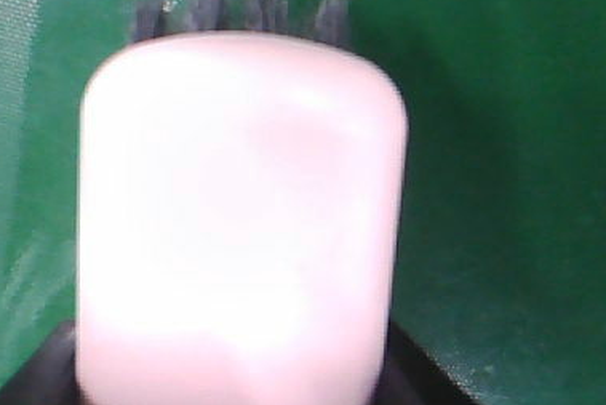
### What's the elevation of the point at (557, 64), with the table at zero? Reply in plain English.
The point at (557, 64) is 0.0 cm above the table.

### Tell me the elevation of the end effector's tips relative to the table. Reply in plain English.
To bring its tips level with the table, the hand must descend 7.5 cm.

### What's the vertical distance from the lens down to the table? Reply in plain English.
The lens's height over the table is 17.4 cm.

